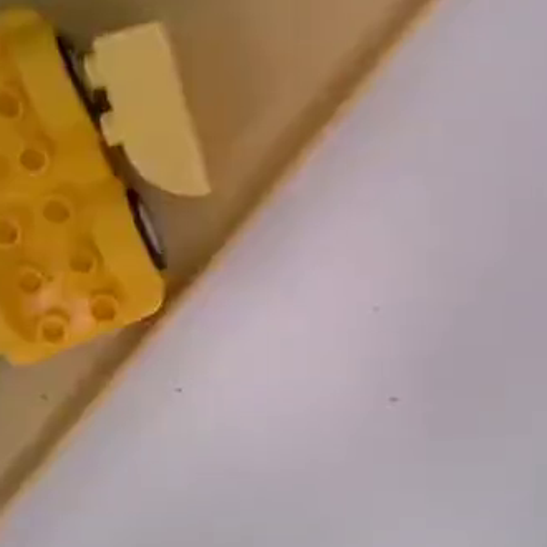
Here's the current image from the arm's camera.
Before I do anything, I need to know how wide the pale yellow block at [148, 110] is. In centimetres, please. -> 2.4 centimetres
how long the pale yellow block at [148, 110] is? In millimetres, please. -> 46 millimetres
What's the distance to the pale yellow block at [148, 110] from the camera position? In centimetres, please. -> 17.6 centimetres
